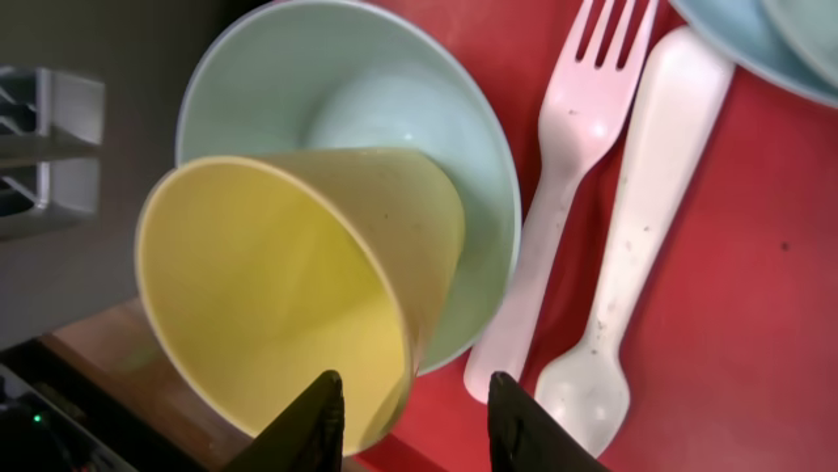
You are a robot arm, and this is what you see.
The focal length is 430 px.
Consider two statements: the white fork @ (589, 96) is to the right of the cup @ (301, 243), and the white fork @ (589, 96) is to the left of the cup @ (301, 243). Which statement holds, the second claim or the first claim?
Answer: the first claim
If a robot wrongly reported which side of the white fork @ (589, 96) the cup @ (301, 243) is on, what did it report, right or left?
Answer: right
